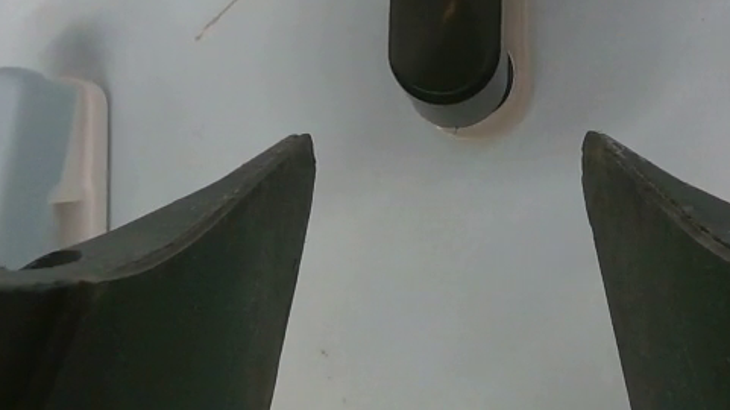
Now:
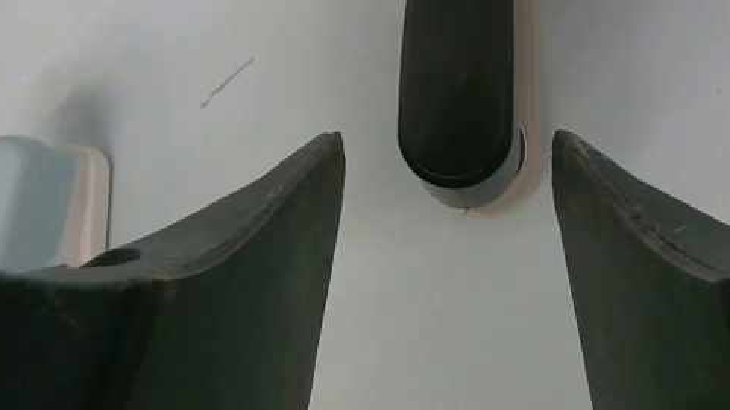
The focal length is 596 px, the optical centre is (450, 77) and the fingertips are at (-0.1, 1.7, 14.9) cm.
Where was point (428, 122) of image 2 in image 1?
[418, 41]
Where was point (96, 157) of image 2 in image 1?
[93, 90]
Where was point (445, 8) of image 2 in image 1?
out of view
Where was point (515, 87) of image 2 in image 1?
[502, 9]
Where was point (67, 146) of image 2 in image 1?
[65, 79]
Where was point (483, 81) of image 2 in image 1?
[471, 3]
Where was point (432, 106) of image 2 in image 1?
[420, 27]
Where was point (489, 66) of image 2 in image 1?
out of view
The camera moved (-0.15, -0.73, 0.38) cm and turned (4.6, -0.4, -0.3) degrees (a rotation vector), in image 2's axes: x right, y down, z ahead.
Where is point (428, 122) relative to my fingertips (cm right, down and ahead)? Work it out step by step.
Match in image 1: (418, 41)
Lens distortion: small
Corrected for the turn = (418, 41) rotated by (-4.6, 0.4, 0.3) degrees = (422, 89)
Shift in y = 89 − 122 = -33 px
Pixels from centre = 89 − 77 = 12 px
Depth = (focal length × move down − pixels from centre × move ahead) / shift = (596 × (-0.73) − 12 × 0.38) / (-33) = (-435.08 − 4.56) / (-33) = -439.64 / (-33) = 13.3 cm
Right of the camera = (x − centre x) × depth / focal length = (428 − 450) × 13.3 / 596 = -0.5 cm
Down from the camera = (y − centre y) × depth / focal length = (122 − 77) × 13.3 / 596 = 1.0 cm
From the fingertips = (right, down, depth) − fingertips = (-0.5, 1.0, 13.3) − (-0.1, 1.7, 14.9) = (-0.4, -0.7, -1.6) cm
Would the fingertips close on that exact spot? maybe
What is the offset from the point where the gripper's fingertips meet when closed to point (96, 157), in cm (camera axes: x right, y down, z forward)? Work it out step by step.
Match in image 1: (93, 90)
Lens distortion: small
Corrected for the turn = (93, 90) rotated by (-4.6, 0.4, 0.3) degrees = (97, 136)
Shift in y = 136 − 157 = -21 px
Pixels from centre = 136 − 77 = 59 px
Depth = (focal length × move down − pixels from centre × move ahead) / shift = (596 × (-0.73) − 59 × 0.38) / (-21) = (-435.08 − 22.42) / (-21) = -457.5 / (-21) = 21.8 cm
Right of the camera ≈ -13.1 cm
Down from the camera ≈ 3.0 cm
From the fingertips = (right, down, depth) − fingertips = (-13.1, 3.0, 21.8) − (-0.1, 1.7, 14.9) = (-13.0, 1.3, 6.9) cm
Would the fingertips close on that exact spot? no
